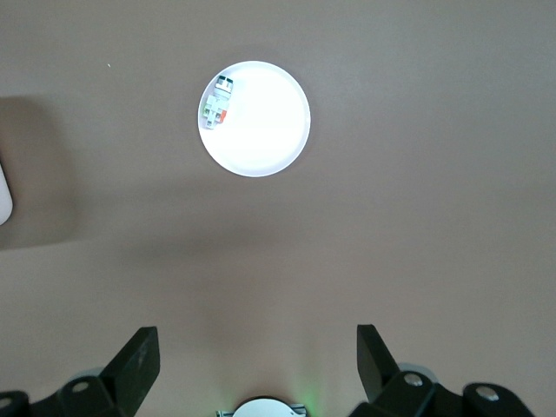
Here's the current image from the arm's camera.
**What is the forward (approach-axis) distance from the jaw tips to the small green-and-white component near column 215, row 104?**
38.5 cm

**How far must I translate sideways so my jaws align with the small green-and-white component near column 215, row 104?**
8.6 cm left

